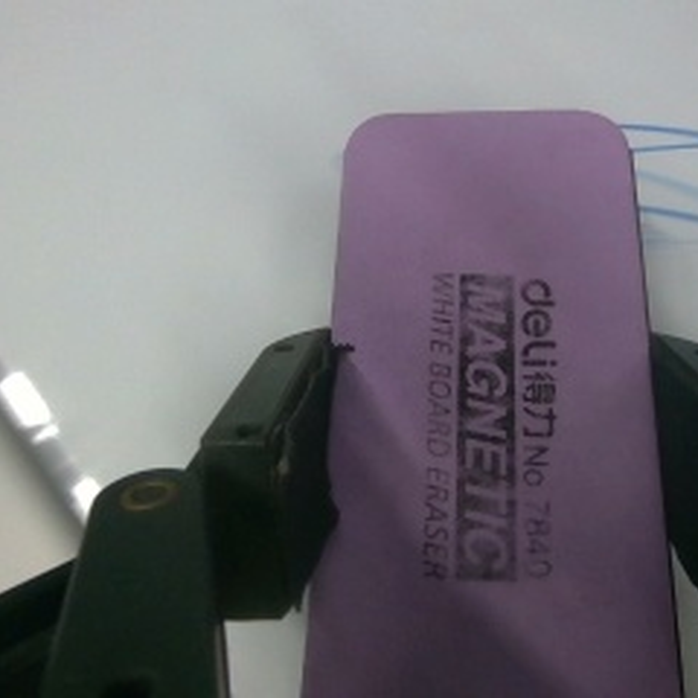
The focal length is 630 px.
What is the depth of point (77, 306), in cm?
13.2
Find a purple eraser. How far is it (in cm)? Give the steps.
Location: (490, 591)
Endpoints: (335, 405), (650, 405)
Size in pixels = 650 − 335 = 315 px
Actual size ≈ 4.2 cm
Distance = focal length × actual size ÷ size in pixels = 630 × 4.2 ÷ 315 = 8.4 cm
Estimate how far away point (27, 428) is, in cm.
12.3
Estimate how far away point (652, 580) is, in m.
0.078
